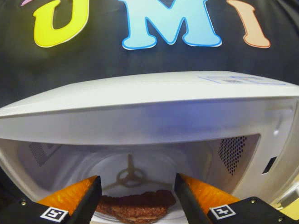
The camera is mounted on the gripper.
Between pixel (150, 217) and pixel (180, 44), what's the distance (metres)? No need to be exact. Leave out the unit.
0.53
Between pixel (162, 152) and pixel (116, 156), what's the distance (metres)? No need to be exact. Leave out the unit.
0.11
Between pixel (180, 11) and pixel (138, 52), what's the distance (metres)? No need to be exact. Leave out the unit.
0.25
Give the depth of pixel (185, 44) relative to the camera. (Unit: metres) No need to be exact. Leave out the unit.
0.45
